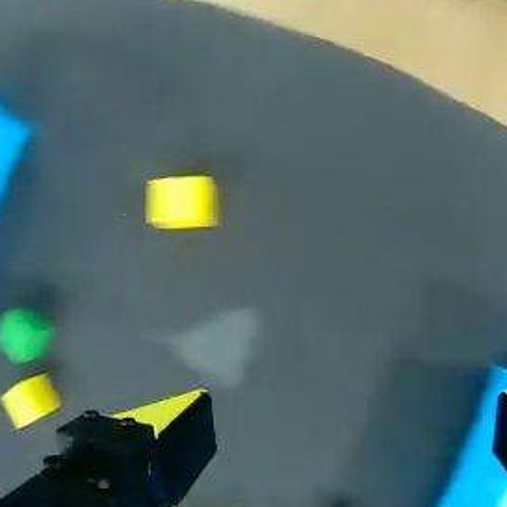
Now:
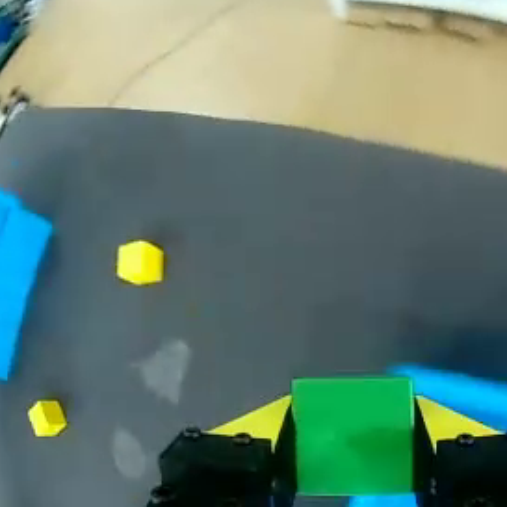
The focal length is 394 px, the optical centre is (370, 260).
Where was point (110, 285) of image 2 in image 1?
[131, 229]
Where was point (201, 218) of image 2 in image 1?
[273, 153]
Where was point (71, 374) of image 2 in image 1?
[67, 342]
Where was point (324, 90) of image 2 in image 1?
[300, 2]
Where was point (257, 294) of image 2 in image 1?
[353, 260]
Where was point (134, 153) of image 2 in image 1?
[163, 48]
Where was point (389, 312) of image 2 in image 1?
[491, 294]
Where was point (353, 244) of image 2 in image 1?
[463, 218]
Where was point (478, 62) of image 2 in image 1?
[464, 10]
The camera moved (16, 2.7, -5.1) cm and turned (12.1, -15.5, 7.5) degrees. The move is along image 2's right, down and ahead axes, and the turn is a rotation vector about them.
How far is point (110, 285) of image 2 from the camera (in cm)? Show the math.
Match in image 1: (131, 229)
Lens distortion: too large to triangulate
Estimated depth ≈ 34.3 cm
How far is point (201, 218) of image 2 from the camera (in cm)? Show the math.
Match in image 1: (273, 153)
Lens distortion: too large to triangulate
Estimated depth ≈ 34.6 cm
